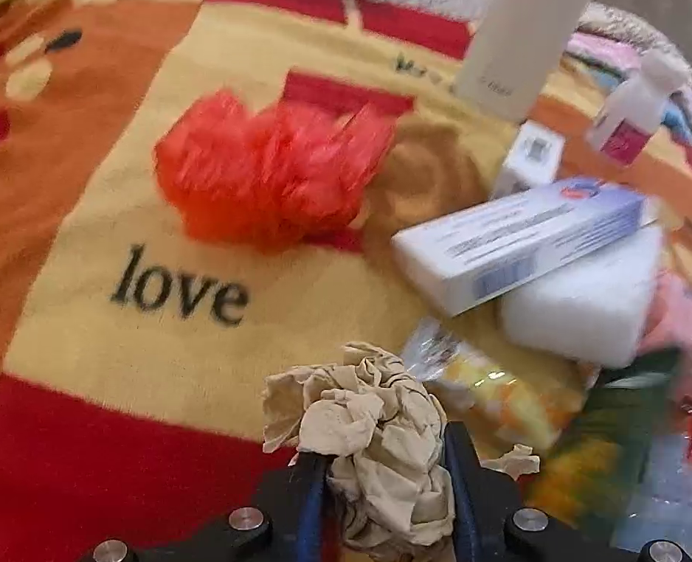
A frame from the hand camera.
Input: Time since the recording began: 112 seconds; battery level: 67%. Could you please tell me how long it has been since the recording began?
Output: 112 seconds.
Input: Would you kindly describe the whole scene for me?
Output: A gripper is at the bottom of the view, with a crumpled beige item between its jaws, above a colourful fabric printed with words and patterns. A crumpled red item lies on the left, while boxes, white bottles and shiny wrappers are gathered on the right.
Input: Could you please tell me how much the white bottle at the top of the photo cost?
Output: I'm sorry, but the photo doesn't show what the bottle cost.
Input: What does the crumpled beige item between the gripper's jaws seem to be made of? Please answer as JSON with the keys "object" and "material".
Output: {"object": "crumpled beige item", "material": "paper"}
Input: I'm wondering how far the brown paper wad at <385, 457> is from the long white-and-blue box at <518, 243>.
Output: roughly 104 millimetres
